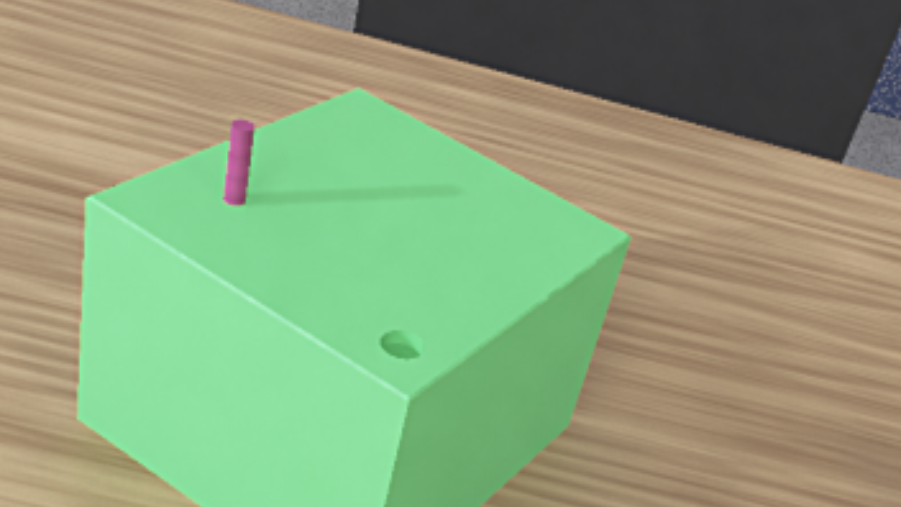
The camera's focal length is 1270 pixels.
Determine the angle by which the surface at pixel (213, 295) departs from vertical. about 1 degree
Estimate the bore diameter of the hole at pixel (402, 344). about 8 millimetres
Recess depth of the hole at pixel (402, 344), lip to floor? about 3 millimetres
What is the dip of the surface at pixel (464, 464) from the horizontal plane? about 90 degrees
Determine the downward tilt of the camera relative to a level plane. about 33 degrees
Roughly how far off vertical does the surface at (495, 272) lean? about 90 degrees
